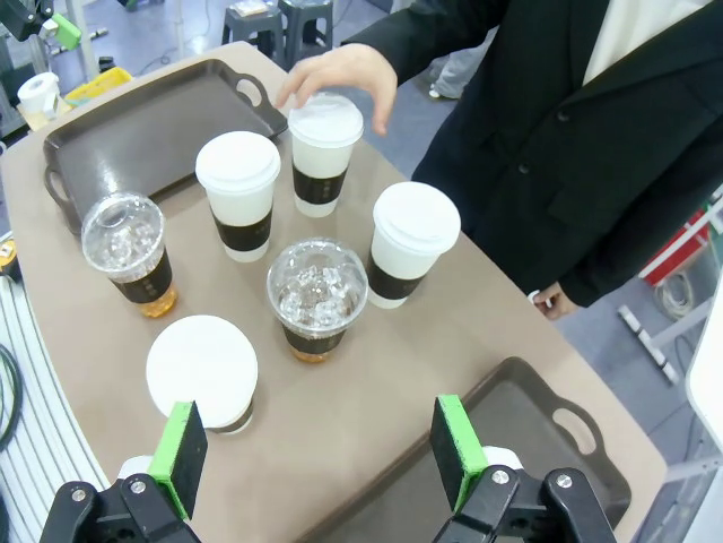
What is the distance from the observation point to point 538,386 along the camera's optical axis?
1.602ft

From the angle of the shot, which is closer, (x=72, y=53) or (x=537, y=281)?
(x=537, y=281)

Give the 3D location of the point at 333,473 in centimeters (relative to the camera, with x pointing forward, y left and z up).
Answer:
(41.9, 3.1, -21.2)

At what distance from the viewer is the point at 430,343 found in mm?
517

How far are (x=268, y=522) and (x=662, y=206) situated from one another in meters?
0.636

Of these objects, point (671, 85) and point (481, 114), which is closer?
point (671, 85)

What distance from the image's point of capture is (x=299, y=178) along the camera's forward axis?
51.9 centimetres

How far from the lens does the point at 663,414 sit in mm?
1559

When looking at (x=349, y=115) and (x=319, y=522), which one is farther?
(x=349, y=115)

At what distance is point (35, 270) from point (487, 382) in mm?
642

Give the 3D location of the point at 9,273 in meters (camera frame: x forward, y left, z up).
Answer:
(0.563, 0.662, 0.016)

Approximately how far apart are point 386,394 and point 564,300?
0.440 m

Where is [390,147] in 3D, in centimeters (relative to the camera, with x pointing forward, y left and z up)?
(199.1, -14.2, 67.5)

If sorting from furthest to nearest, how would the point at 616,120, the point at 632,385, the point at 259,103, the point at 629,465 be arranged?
the point at 632,385 > the point at 259,103 > the point at 629,465 > the point at 616,120

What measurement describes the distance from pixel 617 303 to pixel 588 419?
1714 millimetres

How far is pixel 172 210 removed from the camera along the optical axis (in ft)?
1.808

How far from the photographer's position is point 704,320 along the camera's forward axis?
1.904m

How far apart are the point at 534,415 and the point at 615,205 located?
30.9 cm

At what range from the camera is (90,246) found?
1.062 feet

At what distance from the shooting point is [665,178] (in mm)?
432

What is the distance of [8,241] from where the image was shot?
58.3 cm

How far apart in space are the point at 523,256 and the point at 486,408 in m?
0.287

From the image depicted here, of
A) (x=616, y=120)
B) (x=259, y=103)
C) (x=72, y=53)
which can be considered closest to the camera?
(x=616, y=120)
